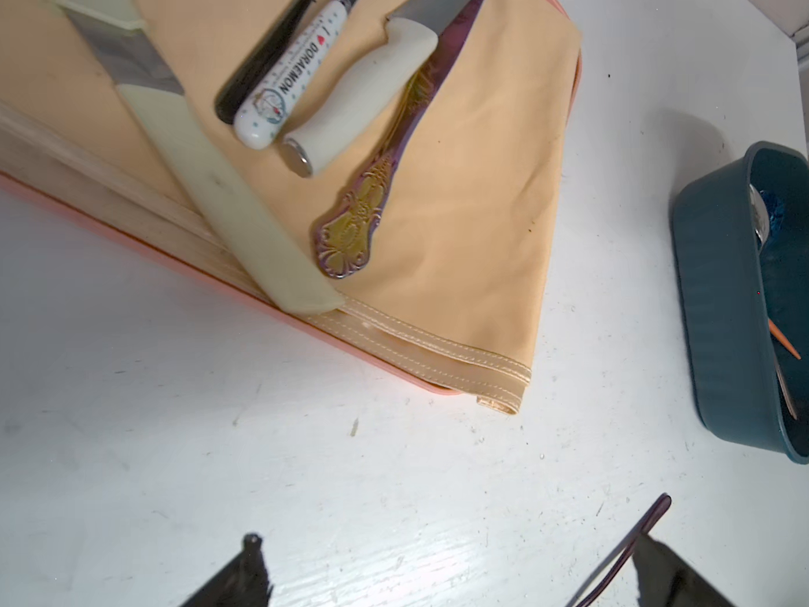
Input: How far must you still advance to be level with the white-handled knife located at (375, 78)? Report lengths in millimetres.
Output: 157 mm ahead.
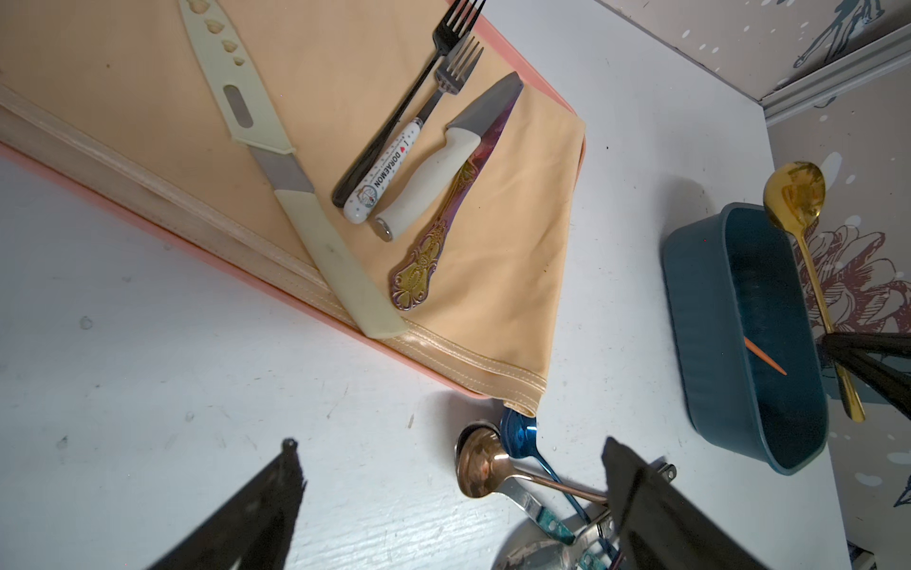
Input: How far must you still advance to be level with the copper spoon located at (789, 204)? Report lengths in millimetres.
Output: 243 mm ahead.
